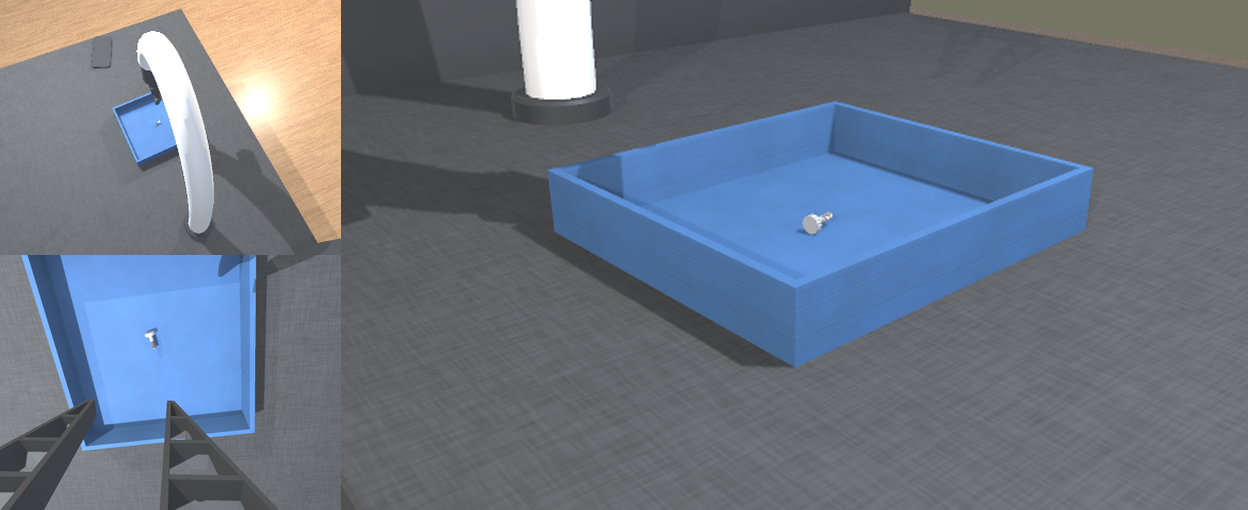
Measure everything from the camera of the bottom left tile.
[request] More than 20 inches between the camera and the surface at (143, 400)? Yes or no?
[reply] No.
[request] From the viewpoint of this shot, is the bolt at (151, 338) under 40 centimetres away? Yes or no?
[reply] Yes.
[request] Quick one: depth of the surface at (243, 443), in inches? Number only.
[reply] 14.4
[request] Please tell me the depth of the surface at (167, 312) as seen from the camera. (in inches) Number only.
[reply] 11.5
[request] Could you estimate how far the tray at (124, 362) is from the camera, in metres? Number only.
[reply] 0.315
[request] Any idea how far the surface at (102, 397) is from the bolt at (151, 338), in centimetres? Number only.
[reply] 10.9
